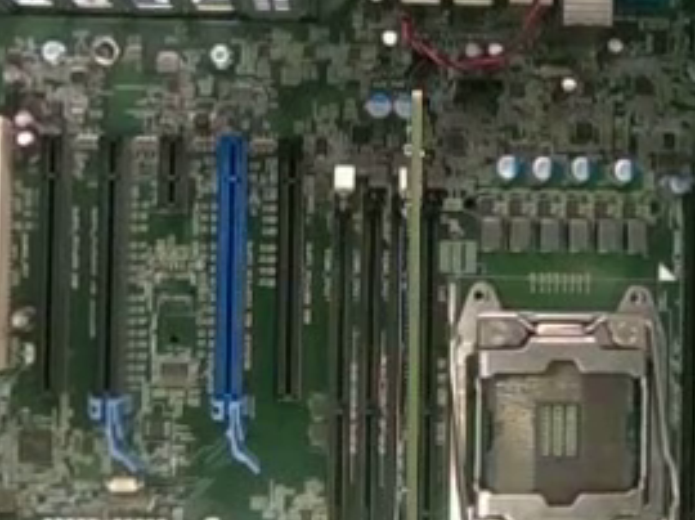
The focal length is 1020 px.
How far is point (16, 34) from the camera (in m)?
0.354
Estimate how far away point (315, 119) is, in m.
0.357
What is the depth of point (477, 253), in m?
0.358
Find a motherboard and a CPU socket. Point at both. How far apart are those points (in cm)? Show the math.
Motherboard: at (305, 317), depth ≈ 35.5 cm
CPU socket: at (562, 469), depth ≈ 35.5 cm
Difference in the image plane ≈ 10.5 cm
Depth difference = 35.5 - 35.5 = 0.0 cm
Total distance = sqrt(difference in the image plane^2 + depth difference^2) = sqrt(10.5^2 + 0.0^2) = 10.5 cm
